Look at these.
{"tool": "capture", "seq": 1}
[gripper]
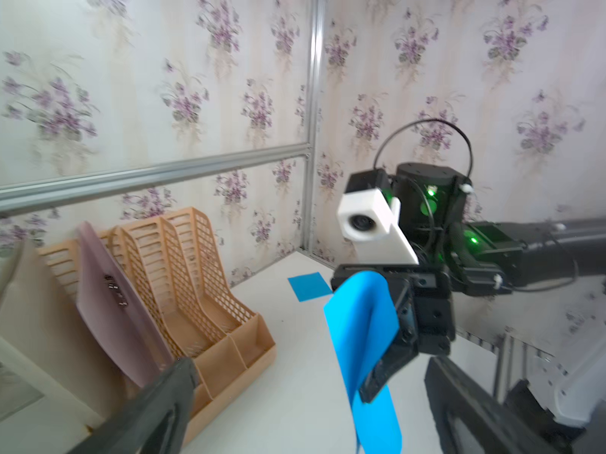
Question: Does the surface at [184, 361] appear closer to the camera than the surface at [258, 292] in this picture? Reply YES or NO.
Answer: YES

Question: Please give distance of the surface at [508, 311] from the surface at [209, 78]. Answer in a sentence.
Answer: Between the surface at [508, 311] and the surface at [209, 78], the distance is 99.3 centimeters.

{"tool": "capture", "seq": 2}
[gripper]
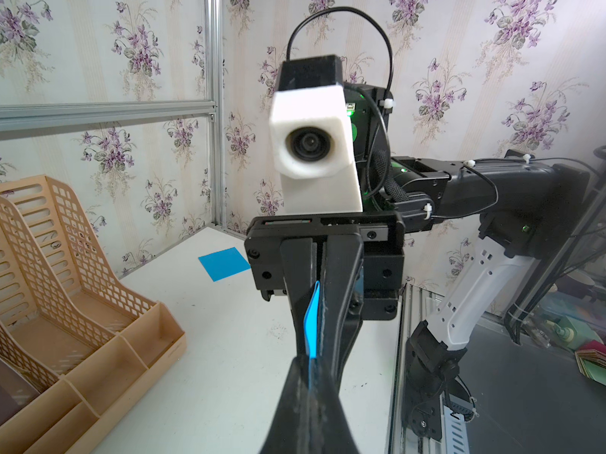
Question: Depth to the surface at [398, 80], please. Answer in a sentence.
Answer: From where the picture was taken, the surface at [398, 80] is about 64.2 centimeters away.

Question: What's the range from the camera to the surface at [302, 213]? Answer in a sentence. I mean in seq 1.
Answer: From the lens, the surface at [302, 213] is about 106.9 centimeters away.

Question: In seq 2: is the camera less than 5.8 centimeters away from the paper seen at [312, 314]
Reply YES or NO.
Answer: NO

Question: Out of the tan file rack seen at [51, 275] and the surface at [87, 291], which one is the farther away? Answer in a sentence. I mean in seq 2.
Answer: Measured from the camera, the farther of the tan file rack seen at [51, 275] and the surface at [87, 291] is the surface at [87, 291].

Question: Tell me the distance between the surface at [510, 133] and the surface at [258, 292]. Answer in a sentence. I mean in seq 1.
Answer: Measured in 3D, the distance from the surface at [510, 133] to the surface at [258, 292] is 79.5 centimeters.

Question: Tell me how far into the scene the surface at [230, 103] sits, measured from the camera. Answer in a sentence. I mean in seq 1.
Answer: From the lens, the surface at [230, 103] is about 69.9 centimeters away.

